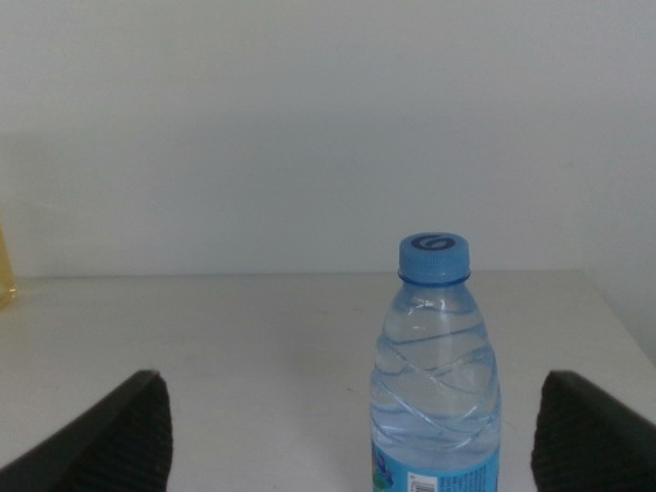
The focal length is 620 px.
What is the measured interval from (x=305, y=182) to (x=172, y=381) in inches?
9.75

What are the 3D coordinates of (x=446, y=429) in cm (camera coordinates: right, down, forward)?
(5.4, 8.4, 28.3)

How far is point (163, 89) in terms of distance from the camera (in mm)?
609

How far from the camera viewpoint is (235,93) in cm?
60.6

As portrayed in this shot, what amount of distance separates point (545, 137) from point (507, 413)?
0.292m

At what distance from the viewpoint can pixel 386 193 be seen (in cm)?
63.5

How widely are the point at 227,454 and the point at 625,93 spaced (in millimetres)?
477

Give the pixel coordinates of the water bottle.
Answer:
(435, 376)

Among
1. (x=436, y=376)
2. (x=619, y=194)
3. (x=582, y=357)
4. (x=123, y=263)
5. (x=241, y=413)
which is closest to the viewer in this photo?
(x=436, y=376)

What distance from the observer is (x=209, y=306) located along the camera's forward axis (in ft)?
2.007

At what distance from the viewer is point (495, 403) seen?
0.984 feet

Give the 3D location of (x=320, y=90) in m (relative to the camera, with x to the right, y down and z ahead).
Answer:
(-0.007, -0.150, 0.600)

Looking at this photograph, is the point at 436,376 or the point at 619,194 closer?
the point at 436,376

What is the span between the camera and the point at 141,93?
2.007 ft

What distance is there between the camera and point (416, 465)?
11.46 inches

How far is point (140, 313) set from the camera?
1.984 ft

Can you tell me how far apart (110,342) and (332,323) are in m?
0.200

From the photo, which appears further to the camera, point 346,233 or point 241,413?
point 346,233
